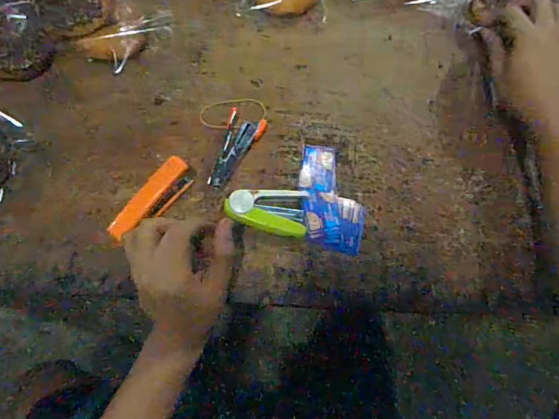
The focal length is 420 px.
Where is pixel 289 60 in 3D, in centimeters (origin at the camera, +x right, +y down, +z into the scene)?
(1.3, -18.6, 52.1)

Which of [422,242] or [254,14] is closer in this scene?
[422,242]

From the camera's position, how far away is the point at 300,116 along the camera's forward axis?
0.498 m

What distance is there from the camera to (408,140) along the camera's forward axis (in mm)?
498

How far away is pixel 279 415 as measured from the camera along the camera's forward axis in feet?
1.354

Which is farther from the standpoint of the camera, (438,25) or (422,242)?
(438,25)

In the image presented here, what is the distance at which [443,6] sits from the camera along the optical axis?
21.55 inches

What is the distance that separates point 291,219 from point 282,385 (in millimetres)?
169

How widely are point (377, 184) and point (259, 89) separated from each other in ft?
0.595

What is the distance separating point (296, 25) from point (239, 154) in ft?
0.661

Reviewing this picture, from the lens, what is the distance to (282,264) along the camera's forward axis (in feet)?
1.448

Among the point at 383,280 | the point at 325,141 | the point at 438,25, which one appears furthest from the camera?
the point at 438,25

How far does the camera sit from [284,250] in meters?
0.443

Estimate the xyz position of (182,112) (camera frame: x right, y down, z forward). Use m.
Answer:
(-0.114, -0.114, 0.490)

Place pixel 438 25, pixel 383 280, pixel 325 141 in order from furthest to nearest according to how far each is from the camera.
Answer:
pixel 438 25 → pixel 325 141 → pixel 383 280

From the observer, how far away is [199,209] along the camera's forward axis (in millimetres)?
449

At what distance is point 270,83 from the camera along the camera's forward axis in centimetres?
50.8

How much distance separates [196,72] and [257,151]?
130mm

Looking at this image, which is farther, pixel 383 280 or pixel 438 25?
pixel 438 25

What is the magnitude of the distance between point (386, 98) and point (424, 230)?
172 millimetres

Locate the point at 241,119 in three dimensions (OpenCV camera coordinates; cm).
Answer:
(-4.5, -10.6, 48.8)

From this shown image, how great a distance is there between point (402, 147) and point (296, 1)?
0.770 ft

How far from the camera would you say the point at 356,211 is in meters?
0.462
